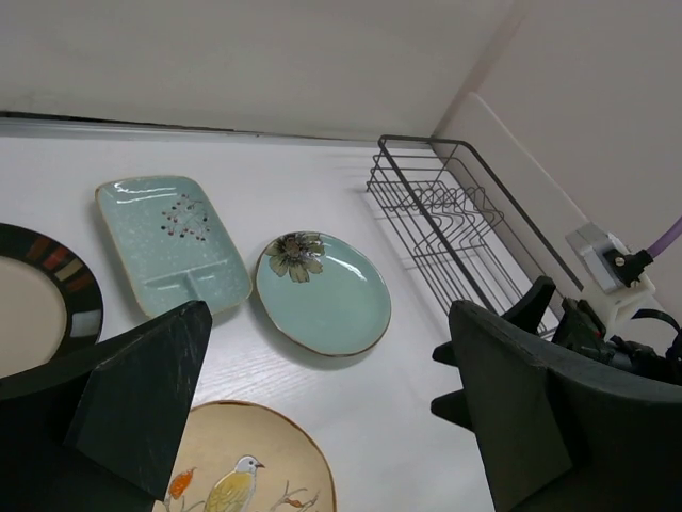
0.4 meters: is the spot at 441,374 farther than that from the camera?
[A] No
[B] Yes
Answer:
B
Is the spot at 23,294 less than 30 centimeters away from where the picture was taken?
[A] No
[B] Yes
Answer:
A
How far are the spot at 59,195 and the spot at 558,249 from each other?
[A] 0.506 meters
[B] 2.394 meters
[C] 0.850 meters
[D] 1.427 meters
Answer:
C
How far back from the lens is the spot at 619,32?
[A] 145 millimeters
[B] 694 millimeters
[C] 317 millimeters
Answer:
B
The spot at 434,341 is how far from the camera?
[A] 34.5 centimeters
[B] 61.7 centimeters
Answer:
B
